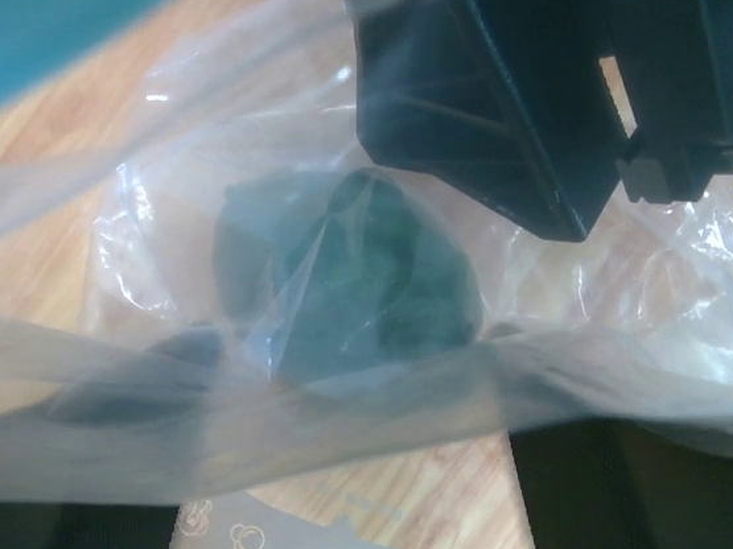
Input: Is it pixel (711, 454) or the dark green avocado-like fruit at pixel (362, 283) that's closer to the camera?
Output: pixel (711, 454)
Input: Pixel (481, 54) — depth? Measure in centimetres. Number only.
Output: 7.3
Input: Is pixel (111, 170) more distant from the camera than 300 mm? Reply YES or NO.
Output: NO
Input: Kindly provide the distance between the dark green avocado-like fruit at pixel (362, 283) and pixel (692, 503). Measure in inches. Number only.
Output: 5.1
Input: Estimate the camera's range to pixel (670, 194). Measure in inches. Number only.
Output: 3.0
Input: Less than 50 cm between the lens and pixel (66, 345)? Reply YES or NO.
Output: YES
